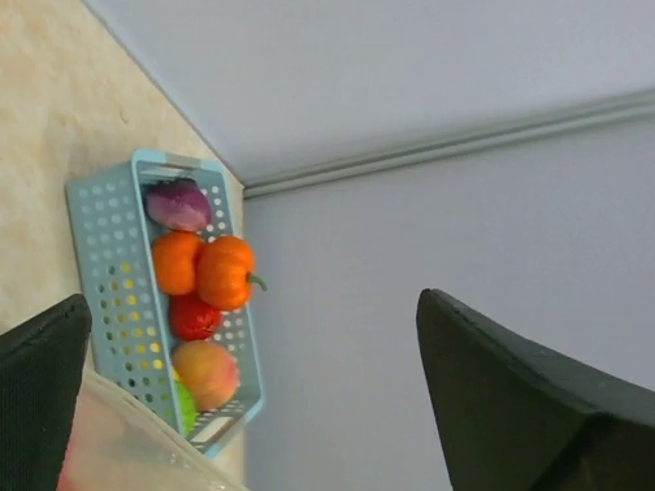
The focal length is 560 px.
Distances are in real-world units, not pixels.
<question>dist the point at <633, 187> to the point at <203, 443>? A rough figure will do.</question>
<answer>My estimate is 70 centimetres.</answer>
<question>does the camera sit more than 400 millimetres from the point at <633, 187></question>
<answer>Yes.</answer>
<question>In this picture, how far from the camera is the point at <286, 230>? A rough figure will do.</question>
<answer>It's about 99 centimetres away.</answer>
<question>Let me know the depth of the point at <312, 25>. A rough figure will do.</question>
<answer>Its depth is about 68 centimetres.</answer>
